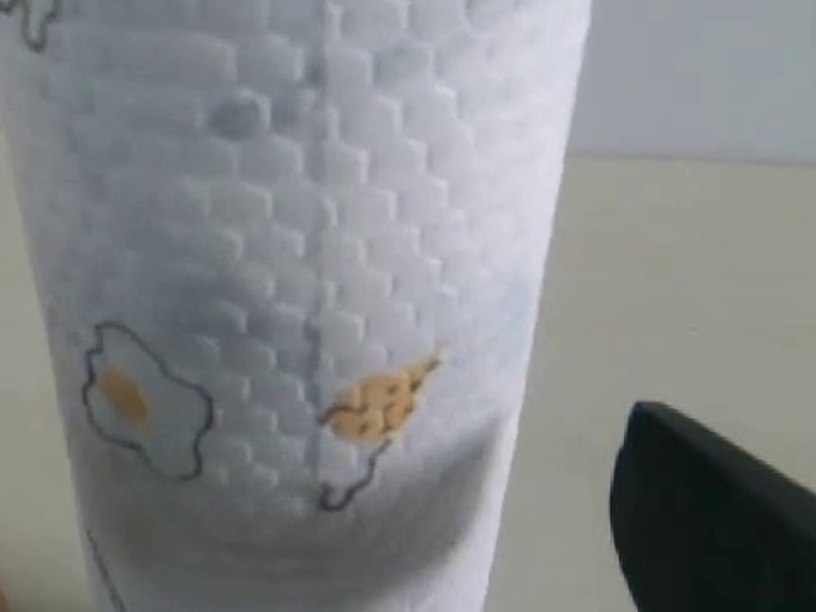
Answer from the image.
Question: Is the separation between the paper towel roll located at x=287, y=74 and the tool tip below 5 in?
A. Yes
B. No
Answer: A

